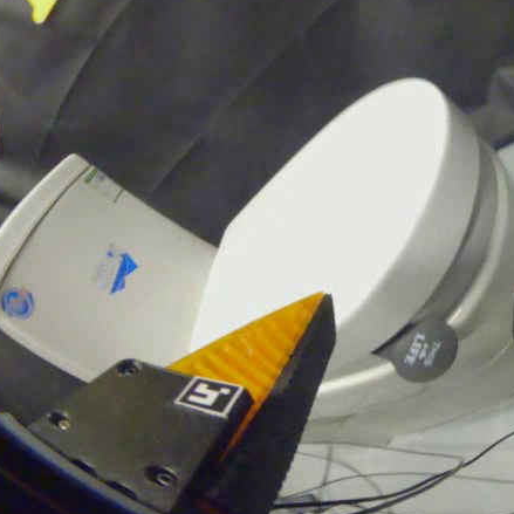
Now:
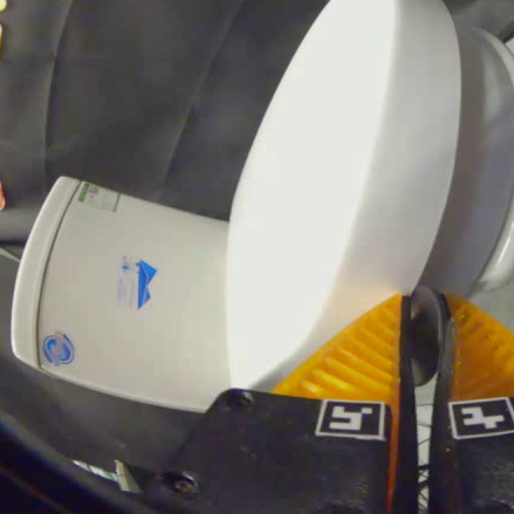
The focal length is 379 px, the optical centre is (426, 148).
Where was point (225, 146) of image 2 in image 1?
[219, 179]
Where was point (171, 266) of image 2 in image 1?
[152, 267]
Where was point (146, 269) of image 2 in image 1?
[129, 263]
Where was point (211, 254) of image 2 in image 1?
[193, 269]
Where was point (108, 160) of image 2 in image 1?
[110, 152]
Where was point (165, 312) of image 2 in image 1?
[134, 304]
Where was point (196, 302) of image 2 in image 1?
[162, 306]
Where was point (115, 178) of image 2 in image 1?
[107, 173]
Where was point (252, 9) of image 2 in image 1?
[286, 63]
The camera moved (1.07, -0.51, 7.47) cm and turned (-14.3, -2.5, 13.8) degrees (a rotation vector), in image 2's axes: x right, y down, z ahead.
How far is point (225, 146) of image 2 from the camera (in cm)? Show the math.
Same point in image 1: (219, 179)
Lens distortion: too large to triangulate
Depth by eye ≈ 97.7 cm
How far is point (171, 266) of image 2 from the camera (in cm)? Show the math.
Same point in image 1: (152, 267)
Lens distortion: too large to triangulate
Depth by eye ≈ 41.8 cm
